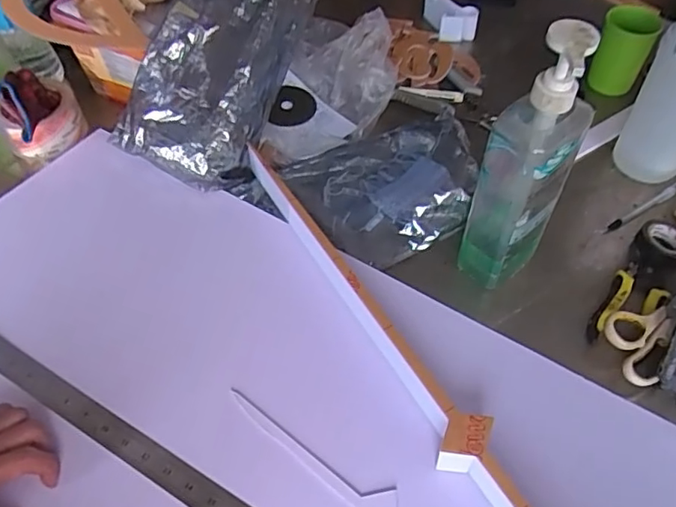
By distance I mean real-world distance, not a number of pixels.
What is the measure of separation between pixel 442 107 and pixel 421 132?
0.299ft

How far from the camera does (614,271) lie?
646 millimetres

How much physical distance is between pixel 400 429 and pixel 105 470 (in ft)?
0.88

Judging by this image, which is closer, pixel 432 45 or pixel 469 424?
pixel 469 424

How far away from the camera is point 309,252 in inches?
26.41

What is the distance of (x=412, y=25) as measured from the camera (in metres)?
0.97

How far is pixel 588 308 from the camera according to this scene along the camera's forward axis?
61.1cm

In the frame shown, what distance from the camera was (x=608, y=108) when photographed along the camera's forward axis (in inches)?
35.09

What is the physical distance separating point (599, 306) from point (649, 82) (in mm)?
273

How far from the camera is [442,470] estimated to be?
19.23 inches

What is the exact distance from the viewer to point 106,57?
2.627ft

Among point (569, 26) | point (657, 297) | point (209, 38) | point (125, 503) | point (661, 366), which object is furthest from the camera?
point (209, 38)

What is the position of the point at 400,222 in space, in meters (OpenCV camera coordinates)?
(0.076, -0.037, 0.678)

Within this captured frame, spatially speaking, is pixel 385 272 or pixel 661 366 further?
pixel 385 272

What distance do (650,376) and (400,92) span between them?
0.52 m

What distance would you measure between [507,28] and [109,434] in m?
0.88

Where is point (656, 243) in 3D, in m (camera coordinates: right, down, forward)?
(0.377, -0.012, 0.654)

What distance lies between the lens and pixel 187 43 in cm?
73.6

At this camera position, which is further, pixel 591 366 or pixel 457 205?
pixel 457 205

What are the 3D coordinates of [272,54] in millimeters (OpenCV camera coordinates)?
(-86, -263, 777)

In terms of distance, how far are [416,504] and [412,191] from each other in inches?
14.56

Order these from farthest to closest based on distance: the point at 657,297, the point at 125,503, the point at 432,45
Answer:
the point at 432,45, the point at 657,297, the point at 125,503

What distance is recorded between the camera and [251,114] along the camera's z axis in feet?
2.46
